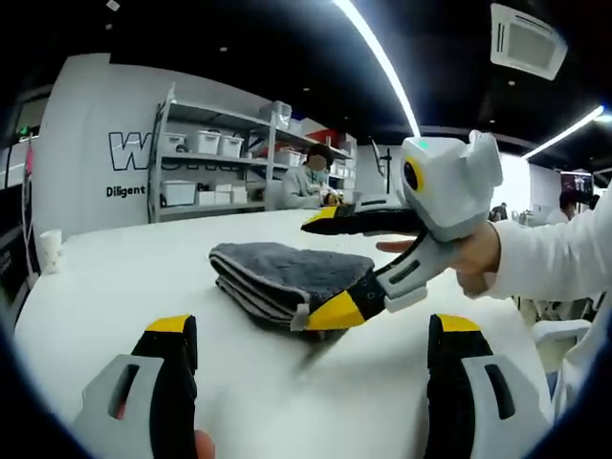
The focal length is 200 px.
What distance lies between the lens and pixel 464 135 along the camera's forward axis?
381.1 cm

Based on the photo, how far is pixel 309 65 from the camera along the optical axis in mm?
2245

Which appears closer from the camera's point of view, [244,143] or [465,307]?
[465,307]

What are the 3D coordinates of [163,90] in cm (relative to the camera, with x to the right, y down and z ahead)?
(-191.3, -181.8, 164.3)

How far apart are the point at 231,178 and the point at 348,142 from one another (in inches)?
142.13

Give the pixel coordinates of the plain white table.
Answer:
[115,277]

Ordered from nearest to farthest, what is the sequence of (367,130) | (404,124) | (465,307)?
1. (465,307)
2. (404,124)
3. (367,130)

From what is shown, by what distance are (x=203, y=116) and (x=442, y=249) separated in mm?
2718

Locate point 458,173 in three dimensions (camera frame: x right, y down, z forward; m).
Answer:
(0.102, -0.038, 0.107)

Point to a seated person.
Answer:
[308,184]

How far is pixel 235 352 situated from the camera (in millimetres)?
159

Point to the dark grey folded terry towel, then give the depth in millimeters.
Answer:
[287,274], 215 millimeters

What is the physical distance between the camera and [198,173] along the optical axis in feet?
7.981

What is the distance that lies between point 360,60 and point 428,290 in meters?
3.028

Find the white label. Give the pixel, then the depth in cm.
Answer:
(299, 320), 13.8 cm

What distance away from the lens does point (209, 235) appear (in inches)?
23.50

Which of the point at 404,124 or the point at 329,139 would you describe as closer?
the point at 329,139

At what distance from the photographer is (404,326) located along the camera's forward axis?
20.7 centimetres

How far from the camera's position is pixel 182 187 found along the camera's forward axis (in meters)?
1.930

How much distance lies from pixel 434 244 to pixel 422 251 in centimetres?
1.3

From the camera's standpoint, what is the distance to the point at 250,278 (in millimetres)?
209
